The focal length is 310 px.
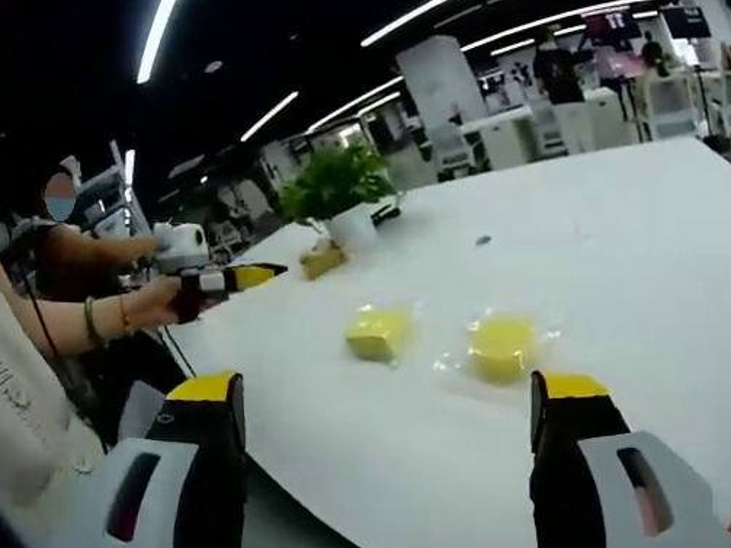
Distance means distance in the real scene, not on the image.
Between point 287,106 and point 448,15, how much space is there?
3466 millimetres

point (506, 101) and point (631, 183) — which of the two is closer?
point (631, 183)

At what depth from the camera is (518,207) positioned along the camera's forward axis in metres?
0.707

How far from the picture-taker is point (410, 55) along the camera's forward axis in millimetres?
4730

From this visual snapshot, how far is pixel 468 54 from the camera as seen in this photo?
4.671 meters

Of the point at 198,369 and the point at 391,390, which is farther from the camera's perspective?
the point at 198,369

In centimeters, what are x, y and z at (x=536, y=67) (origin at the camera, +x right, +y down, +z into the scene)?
(151.7, -181.1, 196.1)

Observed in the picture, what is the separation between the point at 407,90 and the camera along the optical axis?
510.4cm

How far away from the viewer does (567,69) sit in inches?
69.16

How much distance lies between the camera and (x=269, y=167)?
525.6 cm

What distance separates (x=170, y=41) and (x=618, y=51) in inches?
177.96

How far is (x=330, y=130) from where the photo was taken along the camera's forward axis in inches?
203.85

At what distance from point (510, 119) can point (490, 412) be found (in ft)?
10.474

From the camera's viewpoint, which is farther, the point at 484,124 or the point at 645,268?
the point at 484,124

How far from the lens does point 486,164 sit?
9.981 feet

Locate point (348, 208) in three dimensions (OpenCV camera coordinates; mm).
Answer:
(-53, -195, 907)

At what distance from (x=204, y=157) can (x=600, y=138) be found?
6.099 m

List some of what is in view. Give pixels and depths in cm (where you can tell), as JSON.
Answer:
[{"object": "person", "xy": [64, 262]}, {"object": "plant", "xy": [337, 191], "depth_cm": 87.3}, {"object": "square block", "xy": [380, 330], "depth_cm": 45.7}, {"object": "round block", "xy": [503, 345], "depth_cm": 32.0}]
